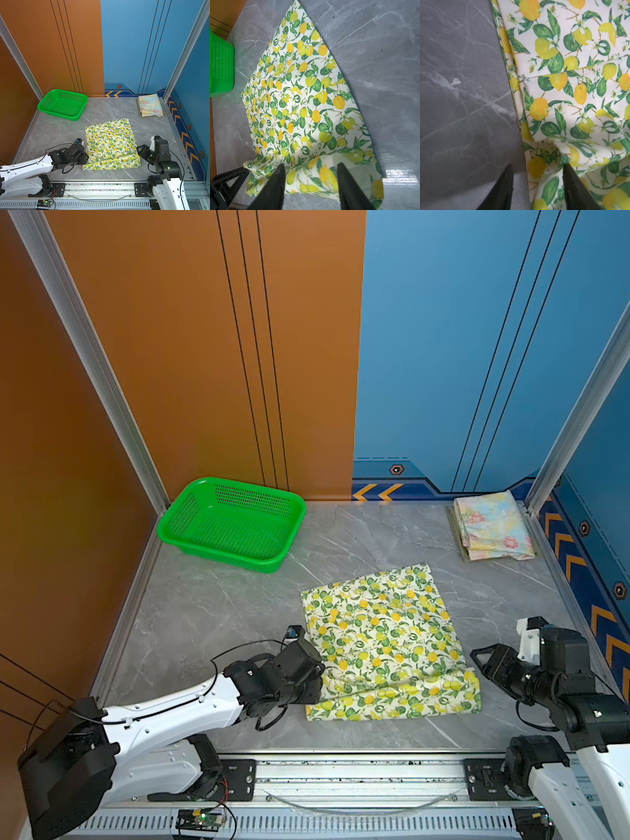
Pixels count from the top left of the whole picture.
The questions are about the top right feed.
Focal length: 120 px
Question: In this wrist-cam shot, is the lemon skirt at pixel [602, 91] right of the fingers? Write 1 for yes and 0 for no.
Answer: 1

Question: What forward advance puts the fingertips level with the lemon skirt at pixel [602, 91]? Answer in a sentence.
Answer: Moving straight along its axis, the tool tip reaches the level of the lemon skirt at pixel [602, 91] after 75 millimeters.

